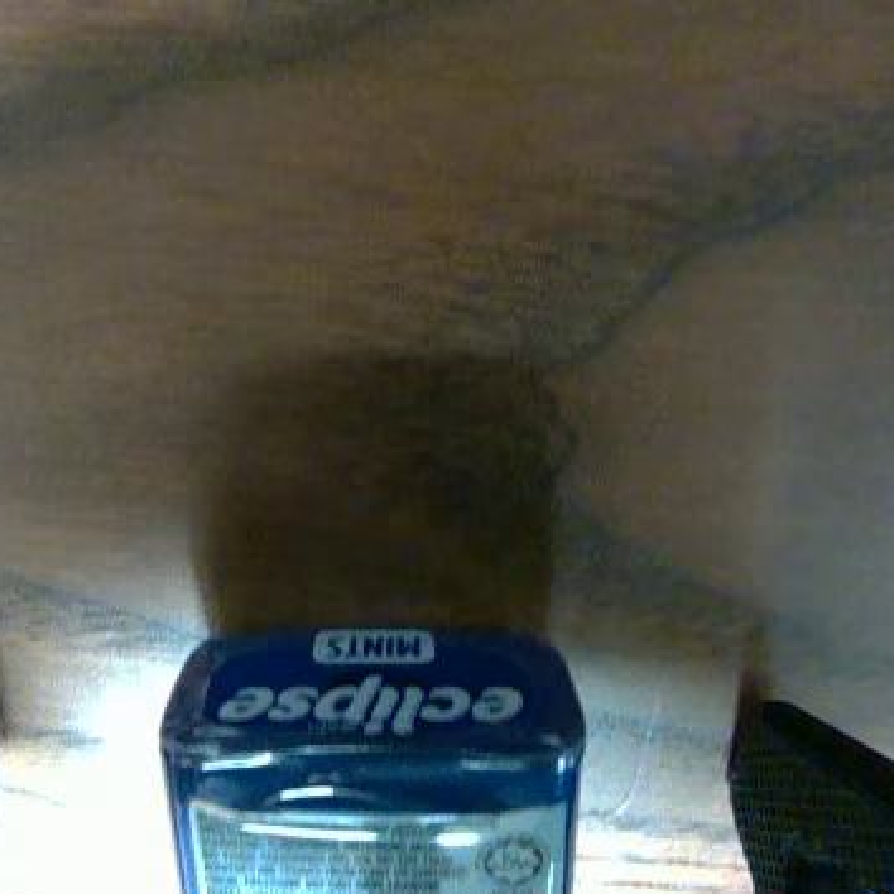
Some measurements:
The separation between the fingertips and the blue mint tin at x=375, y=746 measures 24mm.
